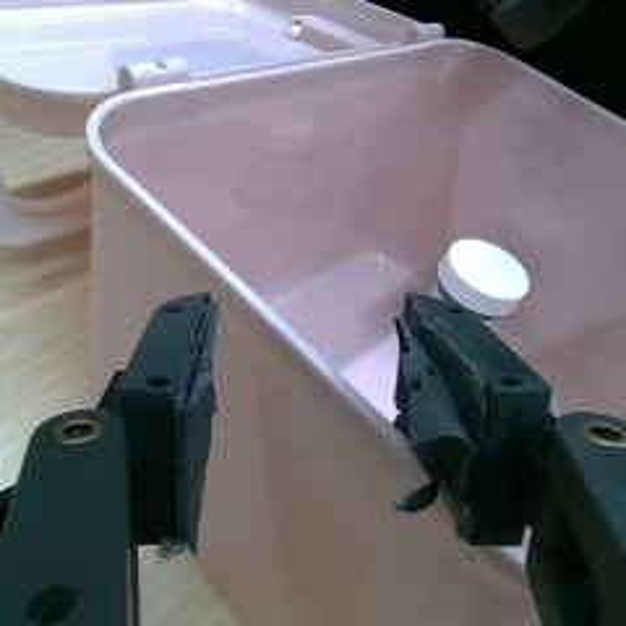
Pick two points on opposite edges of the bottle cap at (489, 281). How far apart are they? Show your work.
Actual size: about 3.8 cm
Edges: (446, 256), (521, 300)
Size in pixels = sqrt((521 - 446)^2 + (300 - 256)^2) = 87 px
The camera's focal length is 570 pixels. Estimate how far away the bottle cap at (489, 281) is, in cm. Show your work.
Distance from the camera = focal length * actual size / size in pixels = 570 * 3.8 / 87 = 24.9 cm
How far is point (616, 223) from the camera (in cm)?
24.9
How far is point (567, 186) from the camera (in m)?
0.258
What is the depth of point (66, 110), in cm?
18.3
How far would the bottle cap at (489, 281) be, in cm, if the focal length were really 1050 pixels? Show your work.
Distance from the camera = focal length * actual size / size in pixels = 1050 * 3.8 / 87 = 45.9 cm
